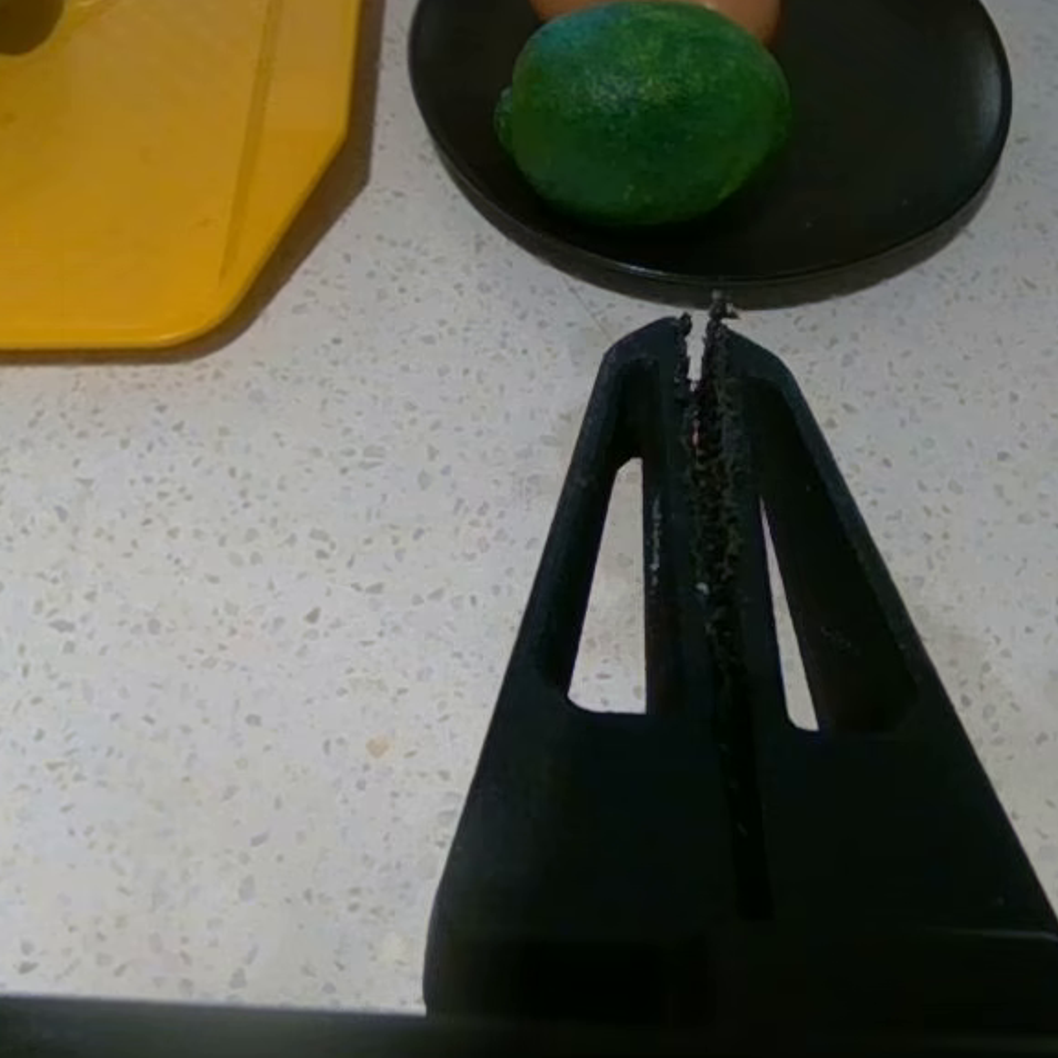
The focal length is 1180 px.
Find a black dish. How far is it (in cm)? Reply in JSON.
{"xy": [869, 188], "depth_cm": 37.7}
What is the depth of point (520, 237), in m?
0.371
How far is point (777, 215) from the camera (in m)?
0.369
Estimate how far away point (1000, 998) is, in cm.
6.6
